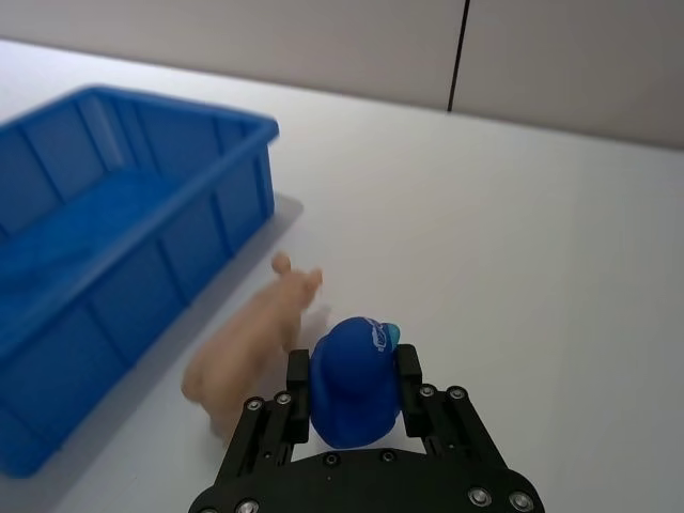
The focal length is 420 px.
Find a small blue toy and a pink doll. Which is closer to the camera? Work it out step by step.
Small blue toy: at (355, 367), depth ~ 15.5 cm
Pink doll: at (253, 344), depth ~ 18.2 cm
Compare the depths: 15.5 < 18.2
Closer: small blue toy
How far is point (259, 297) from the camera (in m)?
0.20
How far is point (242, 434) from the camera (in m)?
0.13
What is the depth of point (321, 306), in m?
0.26
